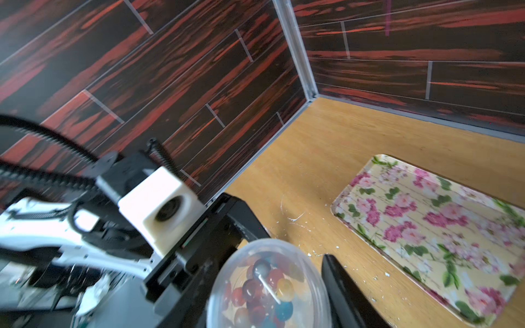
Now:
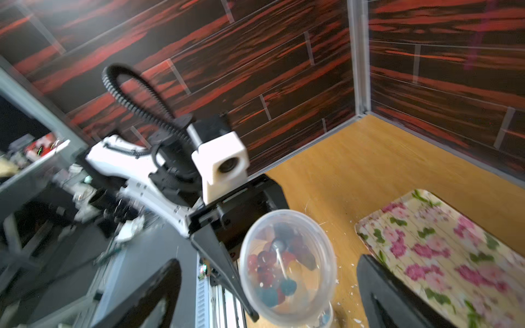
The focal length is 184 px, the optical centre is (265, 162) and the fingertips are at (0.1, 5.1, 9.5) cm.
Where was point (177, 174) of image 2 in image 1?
[118, 227]
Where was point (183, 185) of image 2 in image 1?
[126, 242]
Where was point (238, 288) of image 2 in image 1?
out of view
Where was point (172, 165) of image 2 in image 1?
[107, 219]
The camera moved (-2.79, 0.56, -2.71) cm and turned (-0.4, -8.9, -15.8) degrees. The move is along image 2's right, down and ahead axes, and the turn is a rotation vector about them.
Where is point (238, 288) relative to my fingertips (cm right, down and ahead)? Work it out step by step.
Match in image 1: out of view, so can't triangulate
Depth by eye: about 14.4 cm
Right of the camera: about -2.2 cm
Down from the camera: about 9.2 cm
From the fingertips = (right, down, depth) - fingertips = (-2.2, 9.2, 14.4) - (0.1, 5.1, 9.5) = (-2.3, 4.1, 4.9) cm
Would the fingertips close on that exact spot? no
